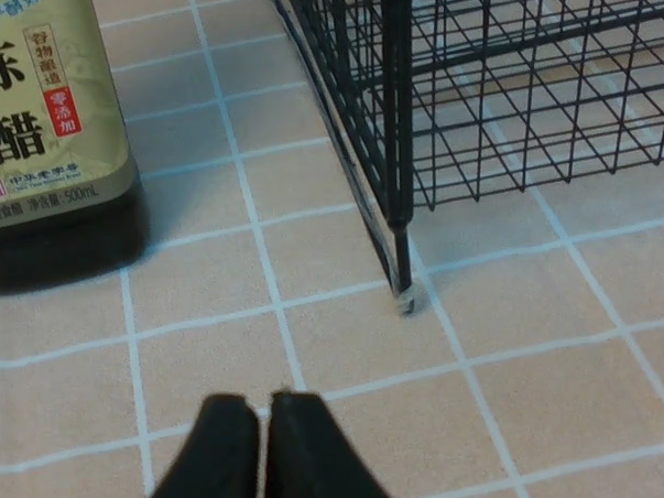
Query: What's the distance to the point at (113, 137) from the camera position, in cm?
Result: 30.6
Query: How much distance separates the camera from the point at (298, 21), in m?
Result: 0.415
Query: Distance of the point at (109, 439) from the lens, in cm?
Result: 29.0
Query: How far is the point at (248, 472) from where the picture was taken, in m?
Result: 0.095
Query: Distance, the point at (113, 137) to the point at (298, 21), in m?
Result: 0.136
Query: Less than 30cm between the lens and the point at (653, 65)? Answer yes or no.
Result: no
